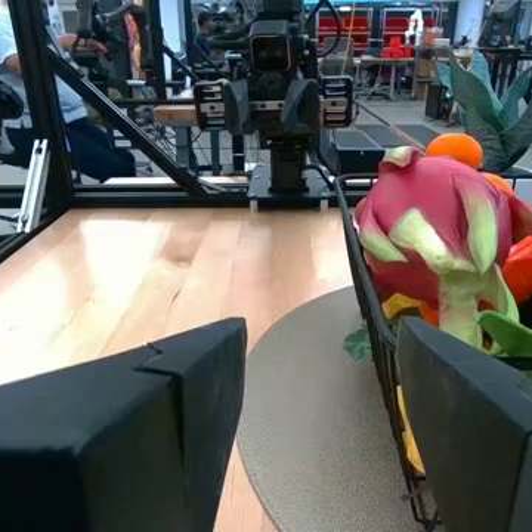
Advance the TCP 220 millimetres along its approach direction: would it remain short of the dragon fruit? True or false? -> False.
Give the horizontal offset in the image from the fingertips to the dragon fruit. No need to be exact. Spell it out. -> Right seventy-three millimetres.
